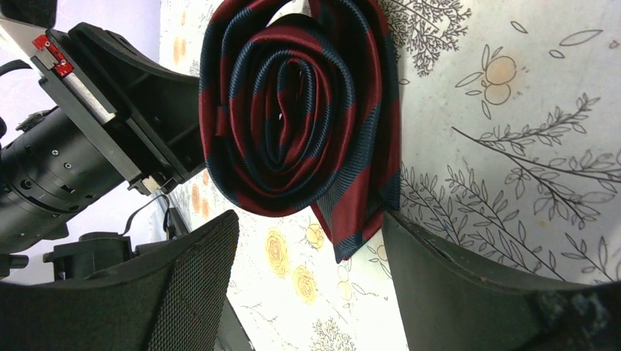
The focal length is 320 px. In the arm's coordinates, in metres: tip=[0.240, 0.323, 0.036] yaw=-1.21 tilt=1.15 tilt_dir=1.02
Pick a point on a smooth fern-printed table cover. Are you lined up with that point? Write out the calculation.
Smooth fern-printed table cover: at (510, 67)
Spot straight below the gripper: (333, 214)
Error right in the picture: about 0.071 m
Error up in the picture: about 0.058 m
Picture right, in the arm's axes = (cos(yaw), sin(yaw)) = (cos(-1.21), sin(-1.21)) = (0.353, -0.936)
Picture up, in the arm's axes = (-sin(yaw), cos(yaw)) = (0.936, 0.353)
Move = error right * picture right + error up * picture up = 0.071 * (0.353, -0.936) + 0.058 * (0.936, 0.353) = (0.079, -0.046) m
Goal = tip + move = (0.240, 0.323) + (0.079, -0.046) = (0.319, 0.277) m
Length of the move = sqrt(0.079^2 + (-0.046)^2) = 0.091 m
Lined up (within 0.02 m)? 0.091 >= 0.02, so no
